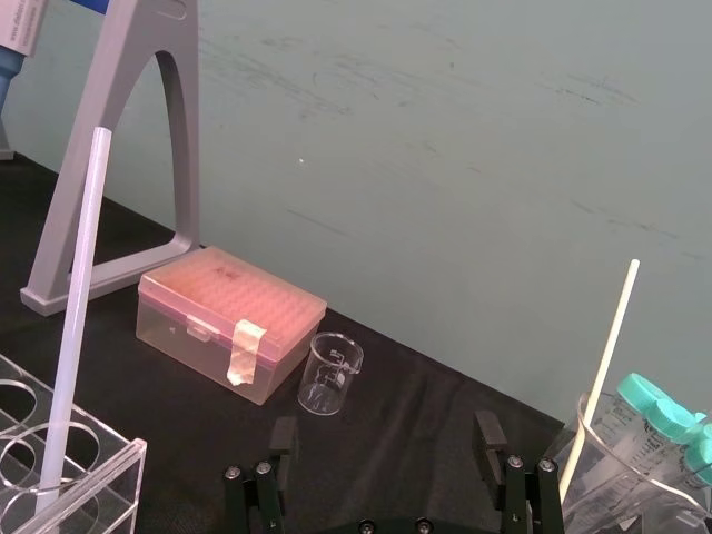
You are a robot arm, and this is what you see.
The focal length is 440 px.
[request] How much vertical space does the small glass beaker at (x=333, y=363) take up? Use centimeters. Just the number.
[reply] 4.7
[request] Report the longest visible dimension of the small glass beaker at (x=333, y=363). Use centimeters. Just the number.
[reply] 6.0
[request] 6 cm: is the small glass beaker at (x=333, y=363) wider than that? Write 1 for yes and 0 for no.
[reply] 0
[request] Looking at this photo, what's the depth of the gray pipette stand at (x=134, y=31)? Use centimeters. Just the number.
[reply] 27.8
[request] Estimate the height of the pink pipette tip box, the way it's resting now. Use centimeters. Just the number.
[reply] 5.4
